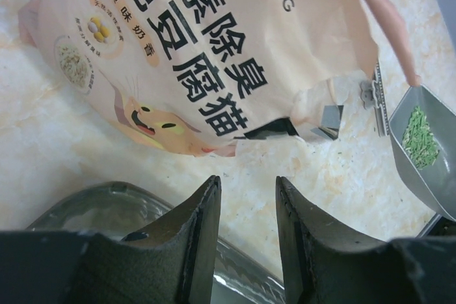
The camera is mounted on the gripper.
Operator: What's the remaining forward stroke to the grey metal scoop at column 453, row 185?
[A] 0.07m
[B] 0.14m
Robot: A
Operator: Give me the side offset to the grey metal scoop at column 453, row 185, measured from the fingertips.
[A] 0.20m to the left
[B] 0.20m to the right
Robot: B
